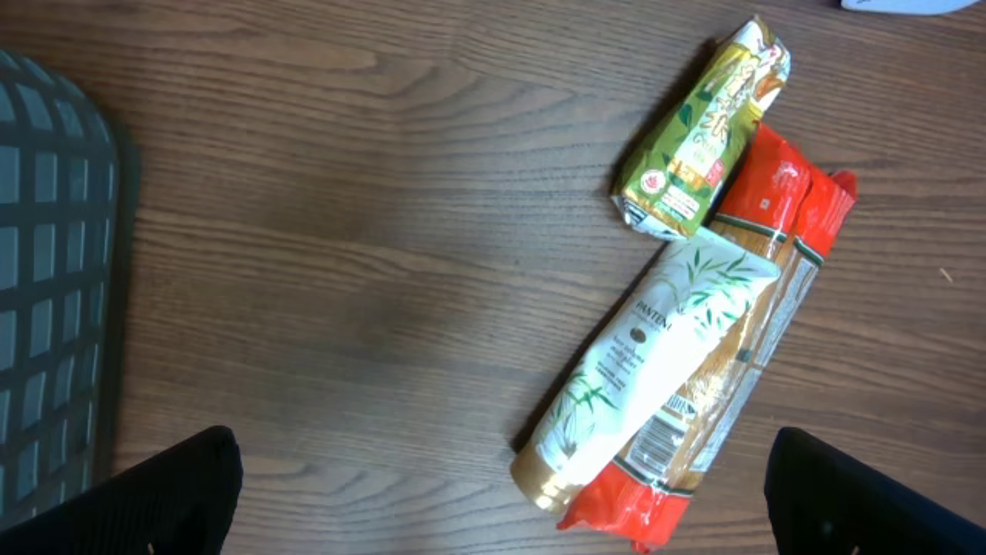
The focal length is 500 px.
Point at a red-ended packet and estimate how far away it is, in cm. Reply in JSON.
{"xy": [789, 202], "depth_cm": 30.7}
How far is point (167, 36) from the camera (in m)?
0.309
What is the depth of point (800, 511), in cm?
7.9
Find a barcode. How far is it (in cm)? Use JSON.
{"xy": [658, 438], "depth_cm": 32.7}
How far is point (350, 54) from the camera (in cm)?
31.8
